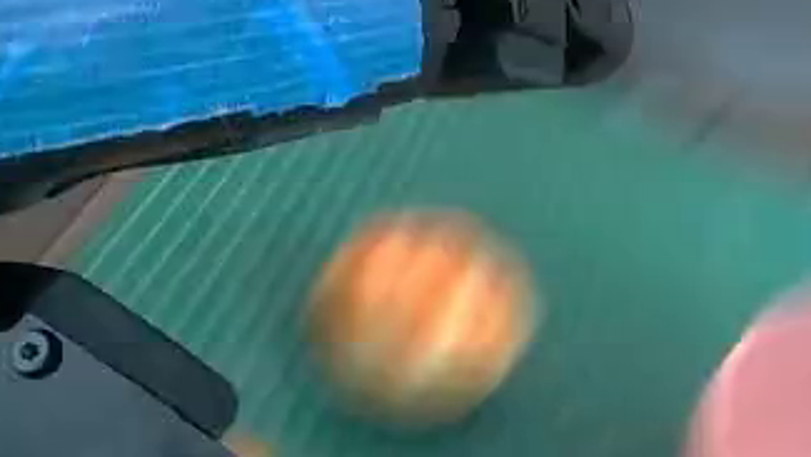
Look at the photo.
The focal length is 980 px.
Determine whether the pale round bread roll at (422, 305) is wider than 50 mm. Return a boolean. True
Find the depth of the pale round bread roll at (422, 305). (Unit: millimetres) Approximately 323 mm
